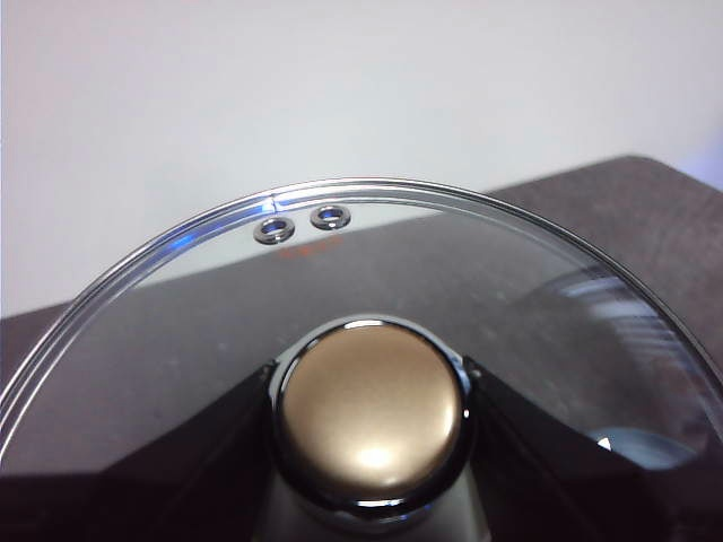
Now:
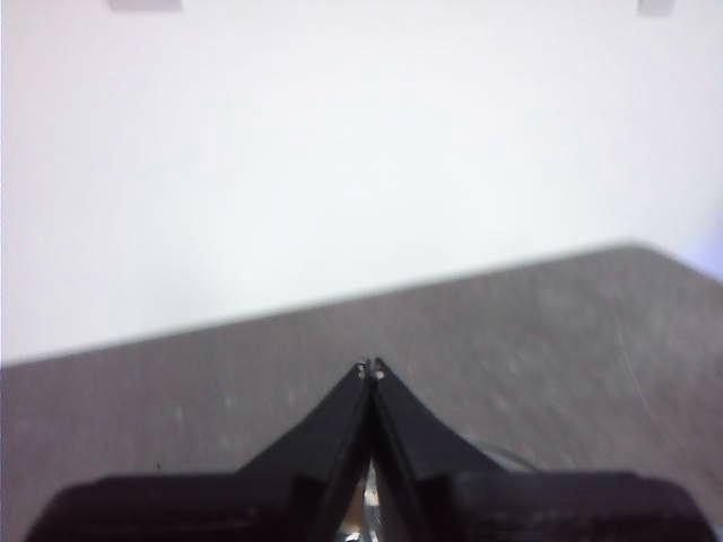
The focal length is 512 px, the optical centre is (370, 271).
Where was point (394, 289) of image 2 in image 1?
[384, 220]
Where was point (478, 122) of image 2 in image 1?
[463, 35]
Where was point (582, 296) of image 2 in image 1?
[574, 216]
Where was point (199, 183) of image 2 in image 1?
[168, 126]
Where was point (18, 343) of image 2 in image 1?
[11, 300]
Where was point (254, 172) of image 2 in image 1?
[225, 109]
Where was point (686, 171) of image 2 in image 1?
[689, 72]
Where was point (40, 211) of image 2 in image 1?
[8, 169]
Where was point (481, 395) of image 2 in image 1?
[469, 327]
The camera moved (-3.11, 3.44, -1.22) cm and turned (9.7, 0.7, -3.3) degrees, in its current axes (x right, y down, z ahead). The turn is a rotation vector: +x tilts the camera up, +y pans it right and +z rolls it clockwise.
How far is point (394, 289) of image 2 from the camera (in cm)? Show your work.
Same point in image 1: (384, 220)
Lens distortion: small
Corrected for the turn = (384, 220) rotated by (-9.7, -0.7, 3.3) degrees = (378, 308)
Shift in y = 308 - 289 = 19 px
Pixels from centre = 308 - 271 = 37 px
Depth = (focal length * move down - pixels from centre * move ahead) / shift = (512 * 3.44 - 37 * (-1.22)) / 19 = (1761.28 - (-45.14)) / 19 = 1806.42 / 19 = 95.1 cm
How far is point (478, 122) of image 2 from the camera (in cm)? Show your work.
Same point in image 1: (463, 35)
Lens distortion: small
Corrected for the turn = (463, 35) rotated by (-9.7, -0.7, 3.3) degrees = (461, 139)
Shift in x = 461 - 478 = -17 px
Pixels from centre = 461 - 370 = 91 px
Depth = (focal length * move right - pixels from centre * move ahead) / shift = (512 * (-3.11) - 91 * (-1.22)) / (-17) = (-1592.32 - (-111.02)) / (-17) = -1481.3 / (-17) = 87.1 cm
